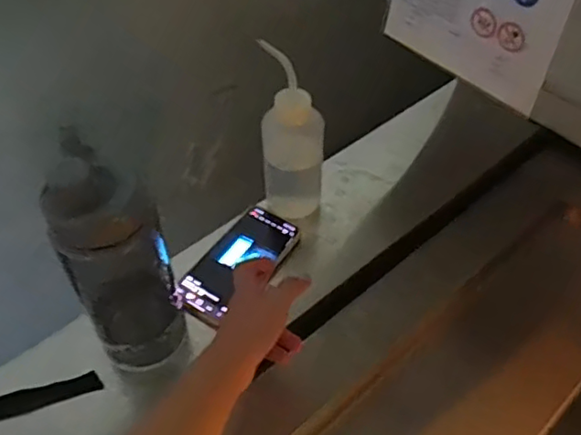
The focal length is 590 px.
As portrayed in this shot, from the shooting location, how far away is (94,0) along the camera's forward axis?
4.279ft

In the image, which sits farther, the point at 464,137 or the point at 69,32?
the point at 69,32

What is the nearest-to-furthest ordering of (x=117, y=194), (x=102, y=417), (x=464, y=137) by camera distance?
(x=117, y=194), (x=102, y=417), (x=464, y=137)

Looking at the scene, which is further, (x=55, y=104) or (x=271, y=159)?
(x=55, y=104)

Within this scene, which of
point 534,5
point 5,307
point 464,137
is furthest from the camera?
point 5,307

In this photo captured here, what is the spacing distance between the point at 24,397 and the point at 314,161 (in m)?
0.40

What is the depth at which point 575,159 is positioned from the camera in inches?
34.56

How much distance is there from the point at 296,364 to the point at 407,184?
1.526ft

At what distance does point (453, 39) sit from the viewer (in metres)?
0.65

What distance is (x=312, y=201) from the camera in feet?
2.50

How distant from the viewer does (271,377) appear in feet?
2.13

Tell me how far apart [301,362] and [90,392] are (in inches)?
8.73

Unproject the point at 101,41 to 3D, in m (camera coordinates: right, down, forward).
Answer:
(-0.428, -0.399, 1.372)

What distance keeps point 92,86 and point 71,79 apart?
4.7 cm

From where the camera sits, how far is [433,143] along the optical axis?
1.01 metres

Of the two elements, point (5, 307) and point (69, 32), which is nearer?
point (69, 32)

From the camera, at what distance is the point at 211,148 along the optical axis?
155.0 centimetres

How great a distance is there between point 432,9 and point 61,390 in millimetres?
563

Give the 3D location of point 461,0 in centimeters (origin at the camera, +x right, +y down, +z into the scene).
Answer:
(18.1, -23.0, 61.9)

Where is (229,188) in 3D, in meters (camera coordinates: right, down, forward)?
(-0.164, -0.078, 1.611)

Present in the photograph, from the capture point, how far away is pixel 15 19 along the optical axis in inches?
50.33

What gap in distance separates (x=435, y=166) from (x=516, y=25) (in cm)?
43.5

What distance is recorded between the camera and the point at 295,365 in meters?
0.66
